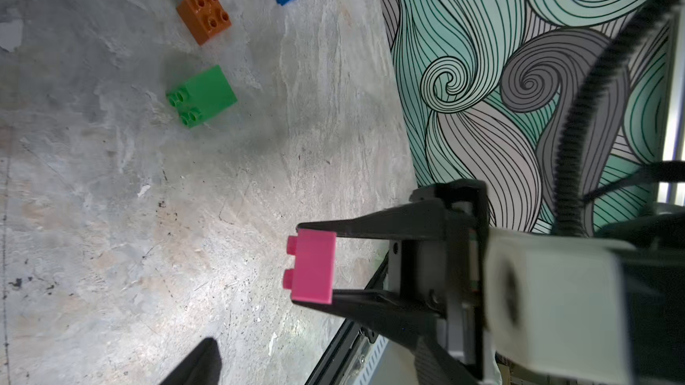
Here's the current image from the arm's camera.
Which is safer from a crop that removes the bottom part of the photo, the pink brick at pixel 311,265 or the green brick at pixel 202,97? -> the green brick
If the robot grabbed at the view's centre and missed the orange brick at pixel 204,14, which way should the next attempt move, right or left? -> left
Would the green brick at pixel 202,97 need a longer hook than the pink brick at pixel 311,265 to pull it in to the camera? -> yes
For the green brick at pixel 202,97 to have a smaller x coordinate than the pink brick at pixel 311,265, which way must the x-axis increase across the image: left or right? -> right
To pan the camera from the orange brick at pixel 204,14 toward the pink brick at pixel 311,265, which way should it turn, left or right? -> right
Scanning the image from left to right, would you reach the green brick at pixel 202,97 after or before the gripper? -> before
